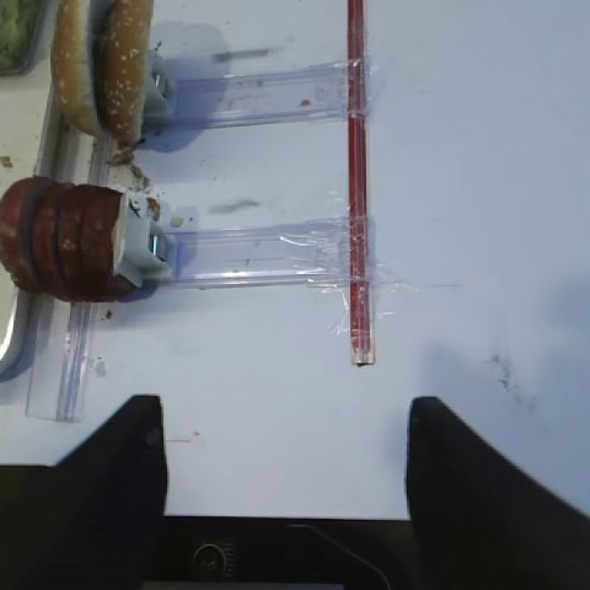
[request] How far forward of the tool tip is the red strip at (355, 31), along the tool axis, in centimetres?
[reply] 31.9cm
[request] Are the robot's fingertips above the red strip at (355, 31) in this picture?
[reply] No
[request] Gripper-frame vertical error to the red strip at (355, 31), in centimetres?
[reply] Up: 7.8cm
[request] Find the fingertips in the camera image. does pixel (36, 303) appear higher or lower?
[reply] Higher
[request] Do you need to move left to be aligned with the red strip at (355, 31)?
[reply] No
